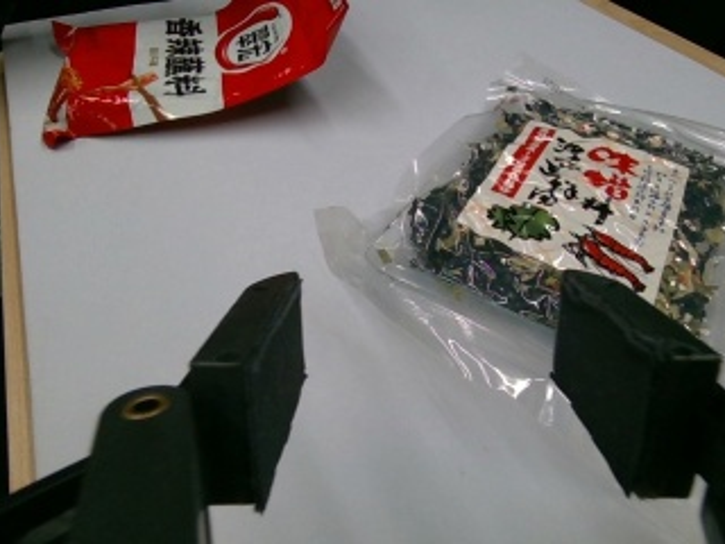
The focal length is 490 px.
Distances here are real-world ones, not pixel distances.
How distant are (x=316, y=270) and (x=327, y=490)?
10.7 centimetres

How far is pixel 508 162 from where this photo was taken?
0.910 ft

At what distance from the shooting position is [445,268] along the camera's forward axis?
0.233 metres

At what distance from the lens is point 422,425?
19.6 centimetres

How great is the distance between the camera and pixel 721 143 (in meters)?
0.297

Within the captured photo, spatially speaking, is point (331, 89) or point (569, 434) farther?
point (331, 89)

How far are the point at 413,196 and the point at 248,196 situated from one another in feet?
0.316

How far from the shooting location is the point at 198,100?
339 mm

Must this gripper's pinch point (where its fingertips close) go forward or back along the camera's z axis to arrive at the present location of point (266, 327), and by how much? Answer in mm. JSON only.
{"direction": "back", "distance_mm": 32}

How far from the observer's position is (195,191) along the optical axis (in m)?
0.291

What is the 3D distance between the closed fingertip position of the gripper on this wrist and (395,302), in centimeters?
12.5

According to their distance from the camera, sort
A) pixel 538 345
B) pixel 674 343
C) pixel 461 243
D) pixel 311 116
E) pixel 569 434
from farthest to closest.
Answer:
pixel 311 116 → pixel 461 243 → pixel 538 345 → pixel 569 434 → pixel 674 343

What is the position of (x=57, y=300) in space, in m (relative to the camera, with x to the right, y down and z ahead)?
(-0.145, 0.014, 0.242)

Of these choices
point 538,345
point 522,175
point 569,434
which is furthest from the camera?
point 522,175

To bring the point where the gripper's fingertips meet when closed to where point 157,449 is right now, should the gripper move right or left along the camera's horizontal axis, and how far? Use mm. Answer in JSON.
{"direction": "left", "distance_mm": 39}

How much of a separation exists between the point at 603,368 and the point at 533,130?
253 mm

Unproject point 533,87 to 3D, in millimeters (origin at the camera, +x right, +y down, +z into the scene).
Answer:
(127, -136, 356)

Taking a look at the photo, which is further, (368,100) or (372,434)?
(368,100)

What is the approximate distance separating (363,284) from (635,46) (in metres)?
0.353

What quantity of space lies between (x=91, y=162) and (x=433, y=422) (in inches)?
10.22

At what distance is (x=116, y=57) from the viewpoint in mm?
361

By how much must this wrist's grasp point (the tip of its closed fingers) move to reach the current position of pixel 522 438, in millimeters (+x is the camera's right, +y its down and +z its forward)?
(48, 59, 80)

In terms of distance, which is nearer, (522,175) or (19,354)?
(19,354)

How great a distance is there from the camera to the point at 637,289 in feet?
0.723

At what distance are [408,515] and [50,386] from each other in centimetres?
15.7

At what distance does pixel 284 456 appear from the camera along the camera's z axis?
0.190m

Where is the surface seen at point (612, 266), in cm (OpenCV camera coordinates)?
(12.0, -0.3, 22.9)
